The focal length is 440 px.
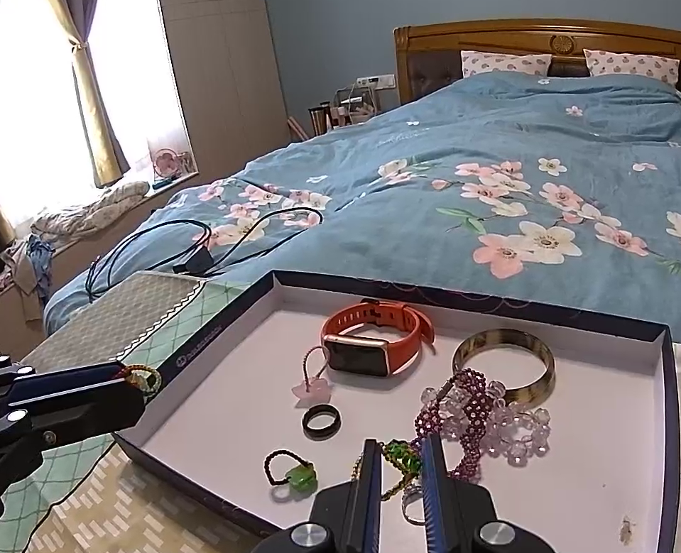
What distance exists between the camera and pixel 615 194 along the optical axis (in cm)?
69.6

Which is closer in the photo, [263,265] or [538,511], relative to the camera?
[538,511]

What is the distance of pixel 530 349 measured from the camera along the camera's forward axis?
0.841 feet

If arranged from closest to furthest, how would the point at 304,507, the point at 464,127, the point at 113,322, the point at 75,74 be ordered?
the point at 304,507 < the point at 113,322 < the point at 464,127 < the point at 75,74

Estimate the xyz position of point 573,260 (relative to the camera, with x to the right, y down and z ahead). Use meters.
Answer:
(0.276, -0.027, 0.471)

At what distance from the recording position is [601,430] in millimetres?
189

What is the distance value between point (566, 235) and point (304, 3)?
8.684 feet

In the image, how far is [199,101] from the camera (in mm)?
2370

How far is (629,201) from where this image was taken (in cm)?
66.8

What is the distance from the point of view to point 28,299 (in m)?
1.685

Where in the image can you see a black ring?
[319, 422]

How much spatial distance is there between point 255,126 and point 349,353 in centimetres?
275.8

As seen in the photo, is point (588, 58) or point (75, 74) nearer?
point (588, 58)

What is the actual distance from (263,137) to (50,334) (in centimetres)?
221.9

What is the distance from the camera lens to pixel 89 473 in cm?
24.0

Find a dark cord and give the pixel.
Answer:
[291,473]

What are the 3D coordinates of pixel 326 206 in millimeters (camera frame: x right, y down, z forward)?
(-31, -146, 910)

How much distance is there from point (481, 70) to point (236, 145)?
60.76 inches

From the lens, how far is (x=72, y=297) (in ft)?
2.884

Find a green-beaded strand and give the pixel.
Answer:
[401,456]
